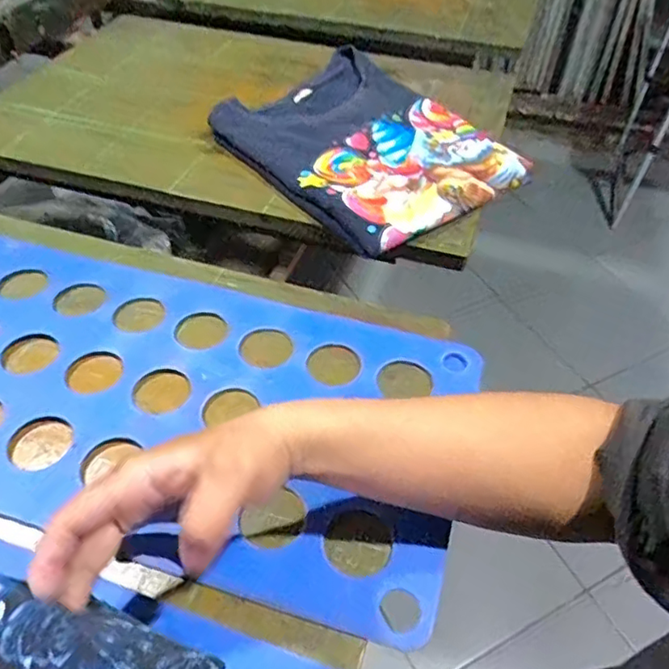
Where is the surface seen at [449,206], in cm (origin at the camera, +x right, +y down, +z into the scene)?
(10.7, -11.9, 55.1)

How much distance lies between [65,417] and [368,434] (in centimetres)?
22.1

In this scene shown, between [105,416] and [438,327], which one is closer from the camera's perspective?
[105,416]

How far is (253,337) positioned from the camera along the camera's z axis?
455mm

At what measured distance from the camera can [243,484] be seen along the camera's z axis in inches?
9.91

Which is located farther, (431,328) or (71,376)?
(431,328)

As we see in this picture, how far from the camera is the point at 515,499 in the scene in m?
0.302

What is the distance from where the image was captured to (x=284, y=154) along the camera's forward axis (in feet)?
1.986

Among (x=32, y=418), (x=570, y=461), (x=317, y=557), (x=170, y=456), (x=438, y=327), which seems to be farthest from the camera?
(x=438, y=327)

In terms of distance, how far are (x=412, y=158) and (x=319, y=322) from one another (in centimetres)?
23.8

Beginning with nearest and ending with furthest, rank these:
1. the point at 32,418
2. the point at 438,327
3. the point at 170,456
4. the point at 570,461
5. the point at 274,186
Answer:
the point at 170,456 < the point at 570,461 < the point at 32,418 < the point at 438,327 < the point at 274,186

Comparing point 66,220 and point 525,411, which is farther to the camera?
point 66,220

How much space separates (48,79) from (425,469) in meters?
0.694

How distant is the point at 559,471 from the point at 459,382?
13.8 cm

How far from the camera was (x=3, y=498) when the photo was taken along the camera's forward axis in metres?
0.359

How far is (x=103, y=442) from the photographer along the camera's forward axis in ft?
1.278

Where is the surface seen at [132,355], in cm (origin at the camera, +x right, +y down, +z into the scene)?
(-14.9, 1.6, 43.7)

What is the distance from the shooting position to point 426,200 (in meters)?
0.552

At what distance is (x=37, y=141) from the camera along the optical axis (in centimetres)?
65.3

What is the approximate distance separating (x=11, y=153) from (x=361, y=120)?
0.382m

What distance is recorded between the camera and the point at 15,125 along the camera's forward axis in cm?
66.5

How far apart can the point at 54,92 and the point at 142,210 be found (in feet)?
0.754

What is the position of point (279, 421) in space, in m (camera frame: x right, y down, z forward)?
(-0.027, 0.043, 0.294)
